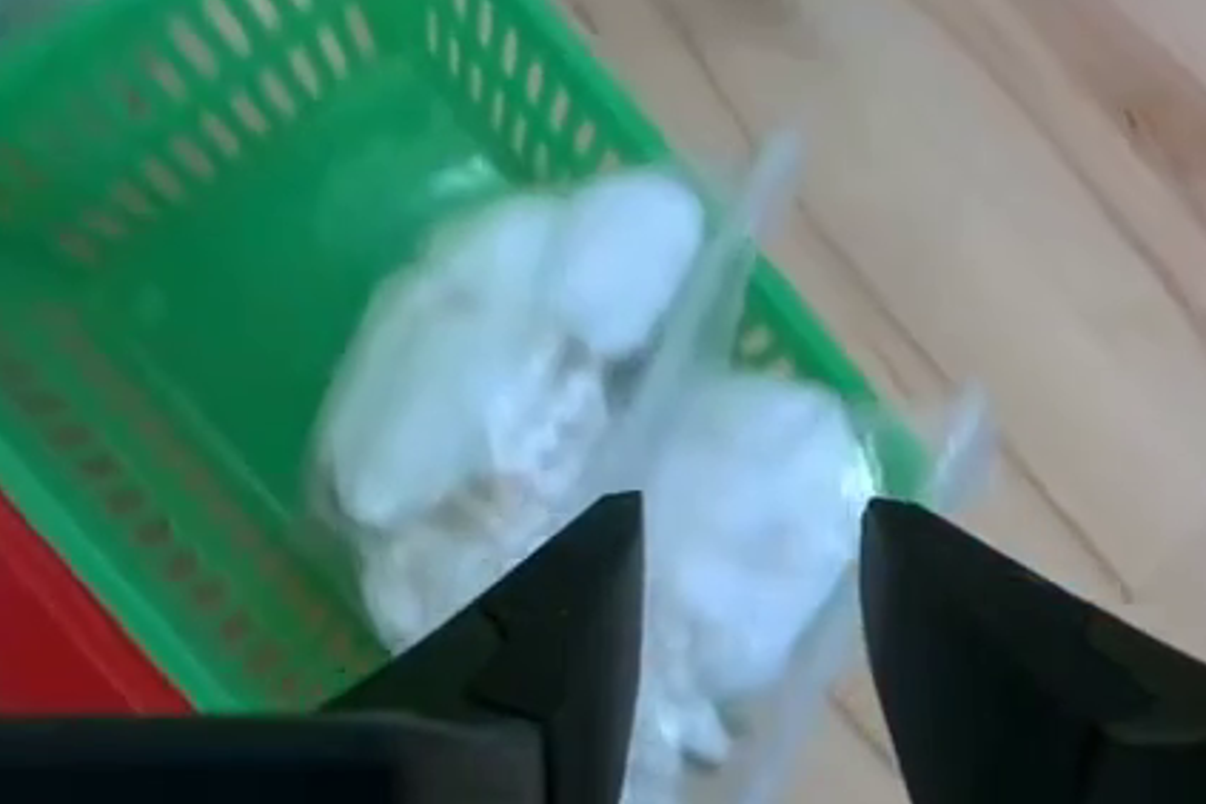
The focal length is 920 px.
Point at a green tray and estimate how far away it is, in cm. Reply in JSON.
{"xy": [104, 252], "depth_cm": 18.6}
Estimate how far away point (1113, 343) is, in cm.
22.8
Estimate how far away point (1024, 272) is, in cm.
22.5
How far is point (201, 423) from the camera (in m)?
0.193
